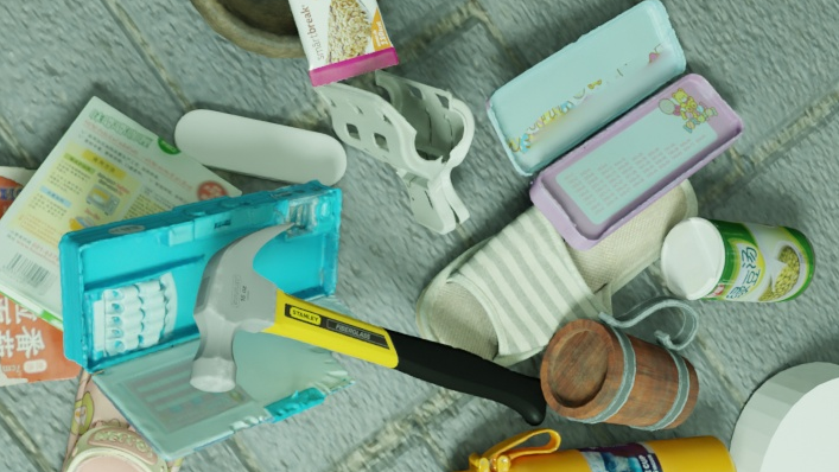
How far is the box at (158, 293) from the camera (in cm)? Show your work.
Endpoints: (62, 291), (335, 291)
Actual size ≈ 19.4 cm
Size in pixels = 335 - 62 = 273 px
Focal length ≈ 1090 px
Distance from the camera = focal length · actual size / size in pixels = 1090 · 19.4 / 273 = 77.5 cm
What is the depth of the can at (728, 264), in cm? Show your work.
Endpoints: (659, 257), (815, 263)
Actual size ≈ 13.0 cm
Size in pixels = √((815 - 659)² + (263 - 257)²) = 156 px
Distance from the camera = focal length · actual size / size in pixels = 1090 · 13.0 / 156 = 90.8 cm
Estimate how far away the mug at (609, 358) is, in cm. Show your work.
Endpoints: (539, 371), (696, 372)
Actual size ≈ 12.7 cm
Size in pixels = √((696 - 539)² + (372 - 371)²) = 157 px
Distance from the camera = focal length · actual size / size in pixels = 1090 · 12.7 / 157 = 88.2 cm
